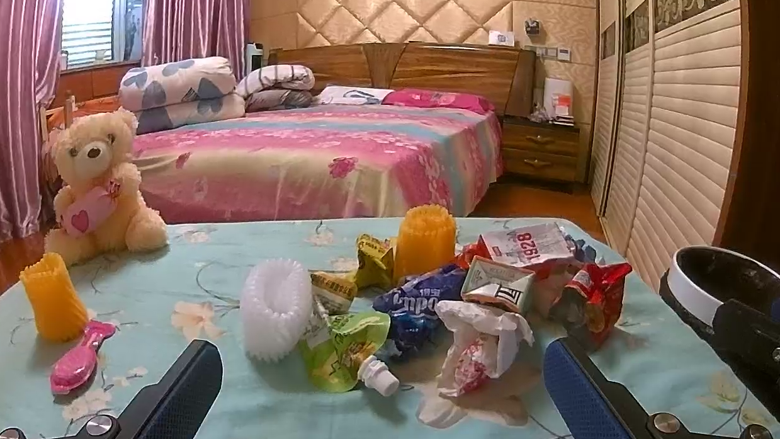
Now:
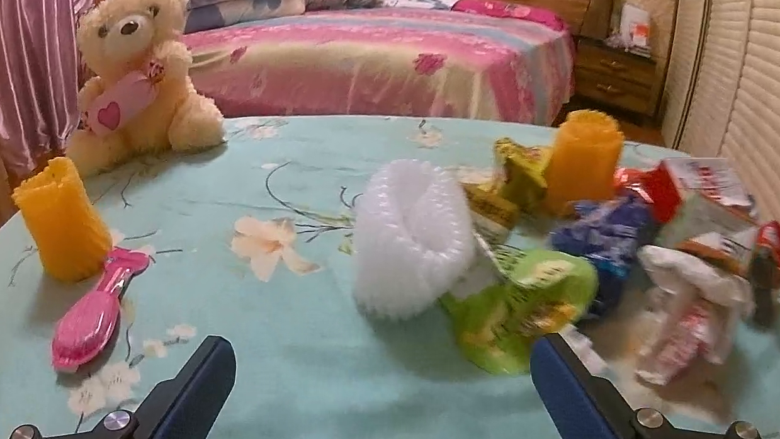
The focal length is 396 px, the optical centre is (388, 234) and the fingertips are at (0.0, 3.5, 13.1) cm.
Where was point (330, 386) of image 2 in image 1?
[227, 398]
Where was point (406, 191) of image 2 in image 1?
[273, 279]
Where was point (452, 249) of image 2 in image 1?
[291, 313]
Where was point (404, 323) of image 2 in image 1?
[275, 363]
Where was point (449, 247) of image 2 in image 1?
[290, 312]
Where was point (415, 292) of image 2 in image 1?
[275, 344]
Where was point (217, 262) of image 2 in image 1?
[161, 330]
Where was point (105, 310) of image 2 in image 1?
[87, 357]
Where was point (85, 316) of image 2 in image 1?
[73, 361]
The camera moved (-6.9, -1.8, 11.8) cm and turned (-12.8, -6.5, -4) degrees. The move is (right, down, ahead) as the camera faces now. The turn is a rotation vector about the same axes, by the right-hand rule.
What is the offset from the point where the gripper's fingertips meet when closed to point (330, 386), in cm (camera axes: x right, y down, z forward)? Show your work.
In image 1: (227, 398)
Lens distortion: too large to triangulate
Estimated depth ≈ 18.0 cm
Right of the camera ≈ -2.8 cm
Down from the camera ≈ 7.3 cm
Offset = (right, down, depth) − fingertips = (-2.8, 7.3, 18.0) − (0.0, 3.5, 13.1) = (-2.8, 3.8, 4.9) cm
Between the fingers? no
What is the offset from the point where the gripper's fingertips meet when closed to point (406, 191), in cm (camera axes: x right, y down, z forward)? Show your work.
In image 1: (273, 279)
Lens distortion: small
Without the rotation = (273, 279) rotated by (12.8, 6.5, 4) degrees = (321, 184)
Parallax in x = 321 − 406 = -85 px
Pixels from centre = 321 − 388 = -67 px
Depth = (focal length × move right − pixels from centre × move ahead) / parallax = (396 × (-6.9) − (-67) × 11.8) / (-85) = (-2732.4 − (-790.6)) / (-85) = -1941.8 / (-85) = 22.8 cm
Right of the camera = (x − centre x) × depth / focal length = (406 − 388) × 22.8 / 396 = 1.0 cm
Down from the camera = (y − centre y) × depth / focal length = (191 − 234) × 22.8 / 396 = -2.5 cm
Offset = (right, down, depth) − fingertips = (1.0, -2.5, 22.8) − (0.0, 3.5, 13.1) = (1.0, -6.0, 9.7) cm
Between the fingers? no
